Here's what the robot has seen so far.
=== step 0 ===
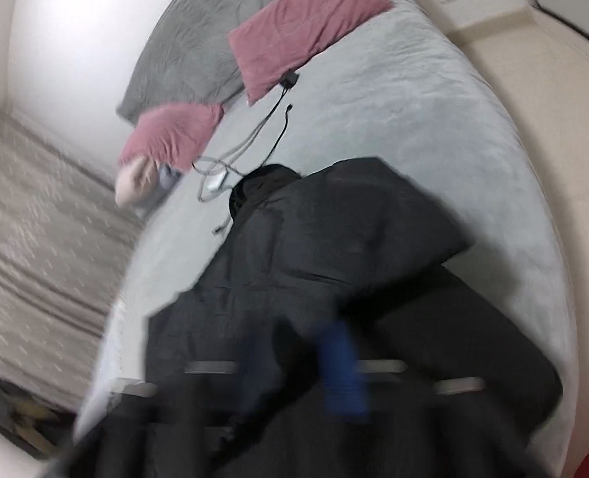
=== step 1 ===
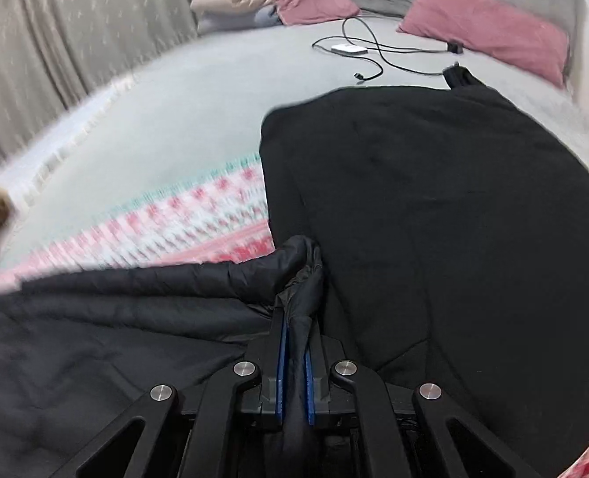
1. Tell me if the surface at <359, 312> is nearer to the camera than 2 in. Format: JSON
{"value": false}
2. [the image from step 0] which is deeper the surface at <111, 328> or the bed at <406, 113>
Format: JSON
{"value": "surface at <111, 328>"}
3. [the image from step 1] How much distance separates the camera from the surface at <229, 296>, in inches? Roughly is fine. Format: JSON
{"value_in": 6}
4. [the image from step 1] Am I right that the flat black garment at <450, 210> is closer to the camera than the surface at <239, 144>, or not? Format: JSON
{"value": true}
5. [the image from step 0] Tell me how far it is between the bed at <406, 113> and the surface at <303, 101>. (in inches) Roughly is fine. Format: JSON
{"value_in": 13}
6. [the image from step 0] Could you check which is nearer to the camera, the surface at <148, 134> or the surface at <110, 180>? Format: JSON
{"value": "surface at <148, 134>"}
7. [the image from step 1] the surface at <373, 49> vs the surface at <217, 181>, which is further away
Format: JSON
{"value": "surface at <373, 49>"}
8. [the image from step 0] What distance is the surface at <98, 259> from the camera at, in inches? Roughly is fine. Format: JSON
{"value_in": 74}
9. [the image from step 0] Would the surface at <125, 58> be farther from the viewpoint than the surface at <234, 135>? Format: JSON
{"value": true}
